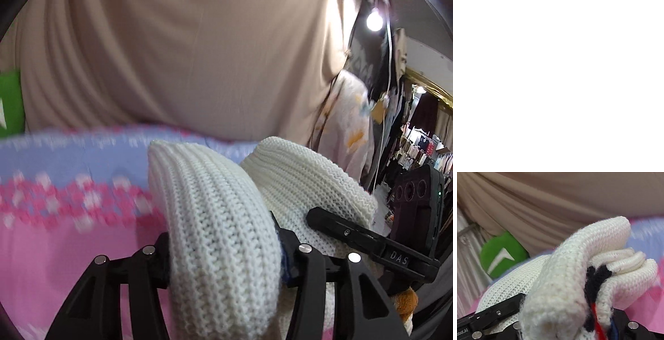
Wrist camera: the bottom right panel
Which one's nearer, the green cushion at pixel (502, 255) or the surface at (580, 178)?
The surface at (580, 178) sits closer.
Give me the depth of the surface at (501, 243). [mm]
That's 848 millimetres.
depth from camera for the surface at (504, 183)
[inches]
Depth: 22.5 inches.
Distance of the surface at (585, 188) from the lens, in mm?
It's roughly 475 millimetres from the lens.
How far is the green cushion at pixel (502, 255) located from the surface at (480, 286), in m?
Just about 0.266 metres.
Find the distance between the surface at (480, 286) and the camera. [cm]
Approximately 84.7 centimetres.
